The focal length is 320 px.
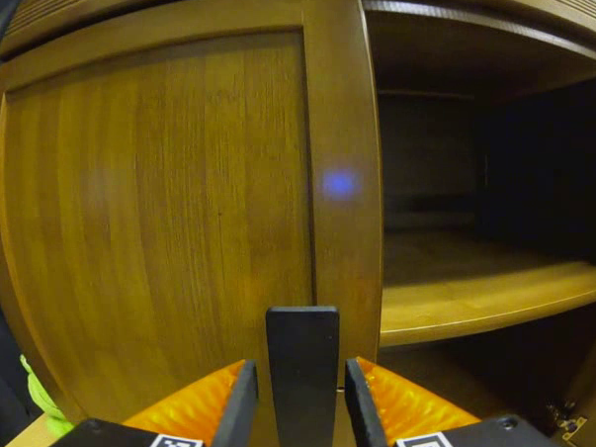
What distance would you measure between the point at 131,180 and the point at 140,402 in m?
0.190

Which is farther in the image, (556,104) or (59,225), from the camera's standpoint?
(556,104)

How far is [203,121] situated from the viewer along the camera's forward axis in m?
0.148

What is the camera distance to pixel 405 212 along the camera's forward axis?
50.3cm

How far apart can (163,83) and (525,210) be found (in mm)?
456

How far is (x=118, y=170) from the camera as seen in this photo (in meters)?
0.153

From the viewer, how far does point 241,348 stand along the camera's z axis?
0.171 metres

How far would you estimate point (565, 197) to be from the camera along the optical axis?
27.0 cm

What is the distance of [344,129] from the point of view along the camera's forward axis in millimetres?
147

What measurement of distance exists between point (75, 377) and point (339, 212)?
25.7cm

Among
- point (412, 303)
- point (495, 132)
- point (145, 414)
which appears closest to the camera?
point (145, 414)

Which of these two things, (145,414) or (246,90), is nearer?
(145,414)

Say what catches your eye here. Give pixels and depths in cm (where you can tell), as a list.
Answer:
- green toy (39, 397)
- inner shelf (498, 293): 20.8 cm

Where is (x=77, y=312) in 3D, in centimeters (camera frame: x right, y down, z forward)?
(-15.1, 7.0, 17.1)

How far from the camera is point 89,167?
0.153m

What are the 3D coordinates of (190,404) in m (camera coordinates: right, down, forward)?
(-0.040, 0.078, 0.096)

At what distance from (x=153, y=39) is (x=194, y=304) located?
17.3cm

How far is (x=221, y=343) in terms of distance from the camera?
0.171 metres
